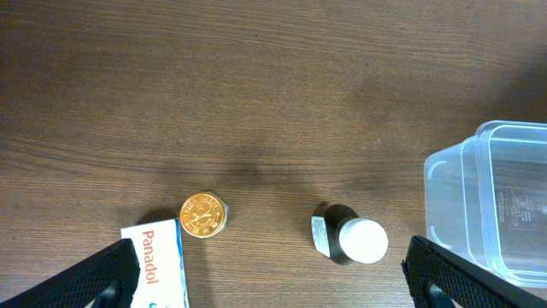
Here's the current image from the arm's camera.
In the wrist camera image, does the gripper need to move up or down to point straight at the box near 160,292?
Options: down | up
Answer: down
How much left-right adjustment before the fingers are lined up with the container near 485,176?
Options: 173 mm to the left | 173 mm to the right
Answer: 173 mm to the right
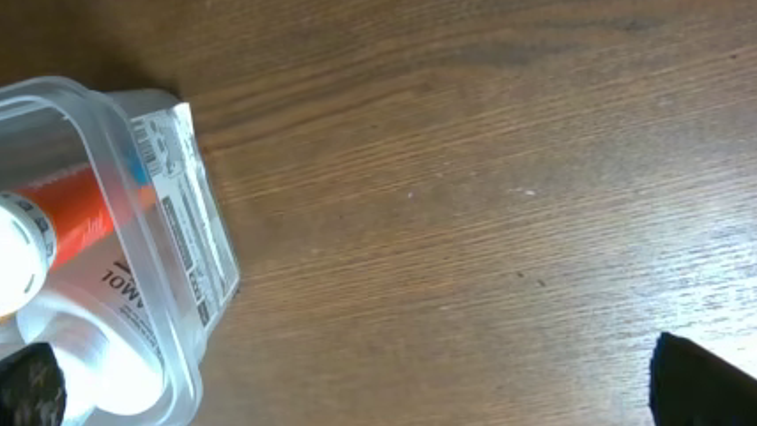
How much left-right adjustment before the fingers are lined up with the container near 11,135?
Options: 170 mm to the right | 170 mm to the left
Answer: 170 mm to the left
